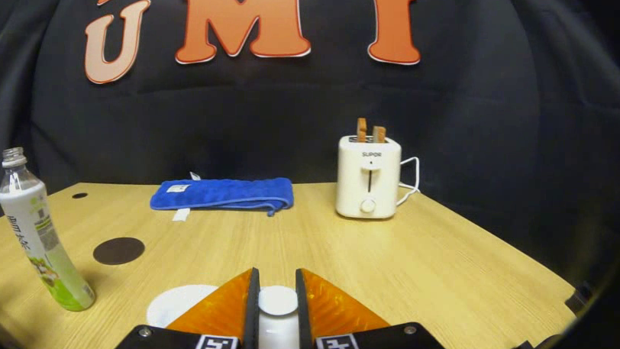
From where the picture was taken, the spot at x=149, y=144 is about 60 centimetres away.
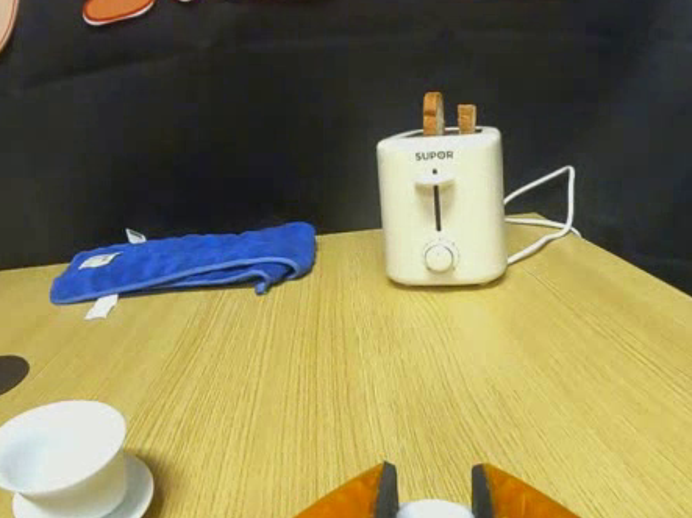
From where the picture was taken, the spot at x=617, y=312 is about 38 centimetres away.
